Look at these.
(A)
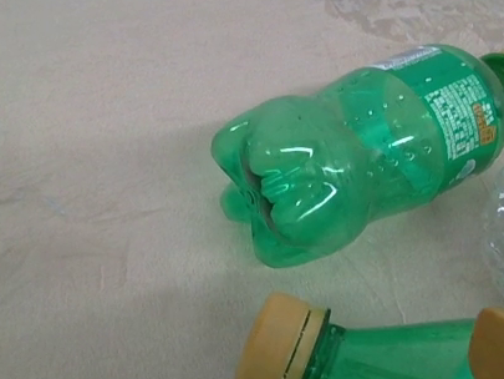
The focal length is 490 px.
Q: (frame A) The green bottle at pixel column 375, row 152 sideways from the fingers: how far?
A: Right by 5.2 centimetres
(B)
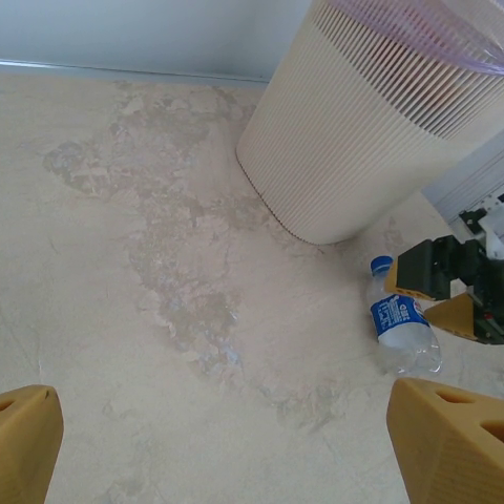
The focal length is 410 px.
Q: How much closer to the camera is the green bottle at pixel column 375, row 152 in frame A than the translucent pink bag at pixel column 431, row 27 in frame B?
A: 16.0 centimetres
